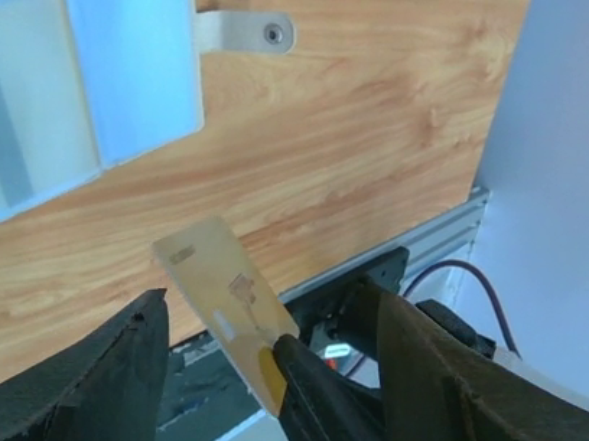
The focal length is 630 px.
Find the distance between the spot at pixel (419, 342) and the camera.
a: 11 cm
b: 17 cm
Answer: a
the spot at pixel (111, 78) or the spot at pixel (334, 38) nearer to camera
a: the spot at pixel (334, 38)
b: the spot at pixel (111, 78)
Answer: b
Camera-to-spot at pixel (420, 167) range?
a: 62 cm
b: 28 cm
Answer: a
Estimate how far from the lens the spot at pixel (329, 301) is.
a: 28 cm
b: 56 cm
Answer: b
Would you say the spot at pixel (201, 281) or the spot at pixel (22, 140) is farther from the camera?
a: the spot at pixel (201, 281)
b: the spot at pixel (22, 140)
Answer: b
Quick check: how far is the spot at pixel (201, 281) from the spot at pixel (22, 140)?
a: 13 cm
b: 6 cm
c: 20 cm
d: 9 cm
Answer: a
